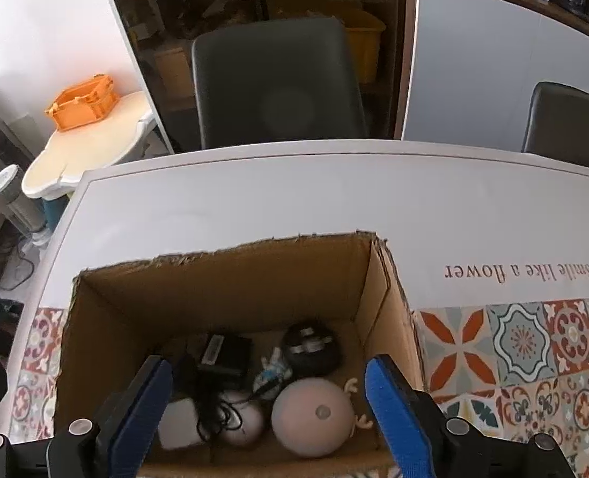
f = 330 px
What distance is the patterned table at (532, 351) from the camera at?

0.301 m

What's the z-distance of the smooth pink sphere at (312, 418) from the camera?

0.244 m

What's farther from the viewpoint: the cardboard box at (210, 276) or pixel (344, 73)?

pixel (344, 73)

